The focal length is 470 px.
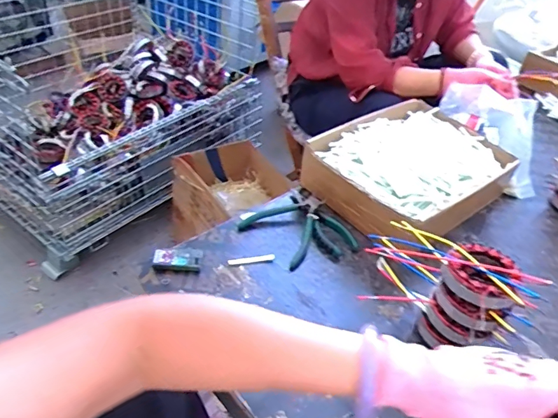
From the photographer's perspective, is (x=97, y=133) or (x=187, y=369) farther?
(x=97, y=133)

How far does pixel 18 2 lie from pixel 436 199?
186.0 cm

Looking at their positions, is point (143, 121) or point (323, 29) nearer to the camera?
point (323, 29)

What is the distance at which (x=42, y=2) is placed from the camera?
1741 mm

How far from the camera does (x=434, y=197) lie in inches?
28.67

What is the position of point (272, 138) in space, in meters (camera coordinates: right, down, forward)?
(-0.024, -0.268, 1.772)

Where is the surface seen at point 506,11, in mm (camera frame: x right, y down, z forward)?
(766, -666, 1581)

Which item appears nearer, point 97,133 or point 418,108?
point 418,108

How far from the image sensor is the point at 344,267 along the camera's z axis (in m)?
0.702

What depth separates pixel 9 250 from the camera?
55.37 inches

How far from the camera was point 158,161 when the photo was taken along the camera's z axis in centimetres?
139.2

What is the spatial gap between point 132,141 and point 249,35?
0.592 meters

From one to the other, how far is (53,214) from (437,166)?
96.9 cm

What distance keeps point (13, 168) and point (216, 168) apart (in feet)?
1.917

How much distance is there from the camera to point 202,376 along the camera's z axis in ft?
1.106

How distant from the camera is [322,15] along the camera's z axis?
3.711ft

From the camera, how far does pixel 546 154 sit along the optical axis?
102.8 centimetres

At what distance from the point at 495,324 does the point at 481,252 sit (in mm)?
86

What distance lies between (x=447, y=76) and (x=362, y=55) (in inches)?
7.56

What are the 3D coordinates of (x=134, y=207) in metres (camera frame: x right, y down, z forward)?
(-0.432, -0.005, 1.404)

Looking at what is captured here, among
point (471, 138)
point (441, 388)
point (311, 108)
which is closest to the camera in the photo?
point (441, 388)

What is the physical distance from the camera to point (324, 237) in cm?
73.4

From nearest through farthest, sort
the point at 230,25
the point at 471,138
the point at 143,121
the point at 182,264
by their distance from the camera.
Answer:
the point at 182,264 → the point at 471,138 → the point at 143,121 → the point at 230,25
